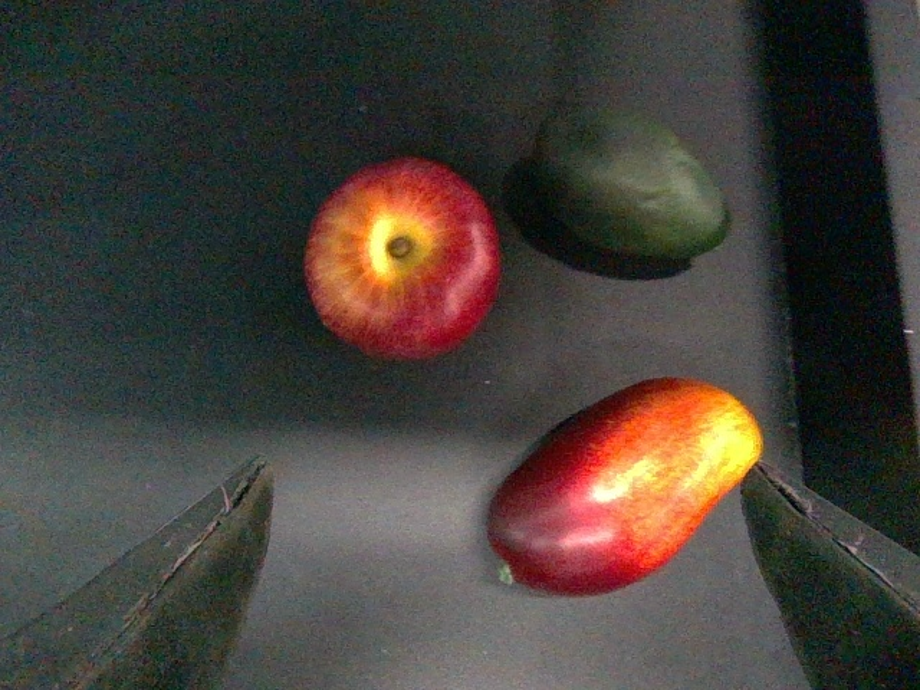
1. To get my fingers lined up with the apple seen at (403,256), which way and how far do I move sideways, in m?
0.028 m left
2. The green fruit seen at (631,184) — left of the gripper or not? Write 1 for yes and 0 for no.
0
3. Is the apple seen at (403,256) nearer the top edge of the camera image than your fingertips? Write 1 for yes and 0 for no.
1
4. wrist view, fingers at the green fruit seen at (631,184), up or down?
up
